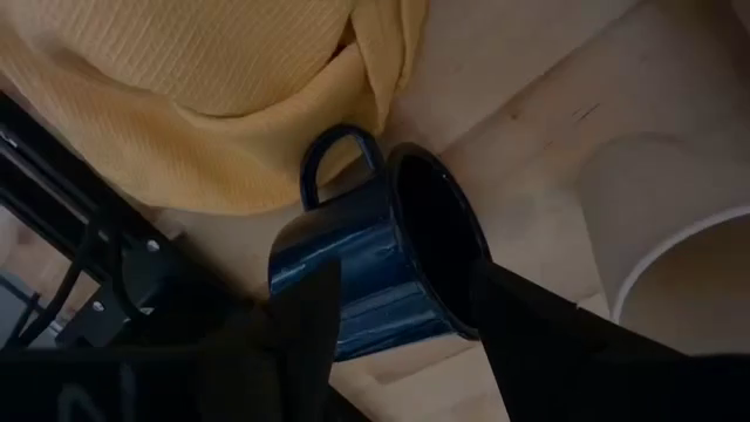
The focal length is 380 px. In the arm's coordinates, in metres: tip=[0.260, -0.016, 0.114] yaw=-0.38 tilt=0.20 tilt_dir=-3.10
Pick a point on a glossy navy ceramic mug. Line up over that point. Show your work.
Glossy navy ceramic mug: pixel (400, 230)
Where the gripper would land: (434, 163)
Gap right in the picture ≈ -0.009 m
Gap up in the picture ≈ -0.006 m
Picture right, in the arm's axes = (cos(yaw), sin(yaw)) = (cos(-0.38), sin(-0.38)) = (0.929, -0.371)
Picture up, in the arm's axes = (-sin(yaw), cos(yaw)) = (0.371, 0.929)
Move = gap right × picture right + gap up × picture up = -0.009 × (0.929, -0.371) + (-0.006) × (0.371, 0.929) = (-0.011, -0.002) m
New position = tip + move = (0.260, -0.016) + (-0.011, -0.002) = (0.249, -0.018) m
Length of the move = √((-0.011)² + (-0.002)²) = 0.011 m
Lined up already (within 0.02 m)? 0.011 < 0.02, so yes
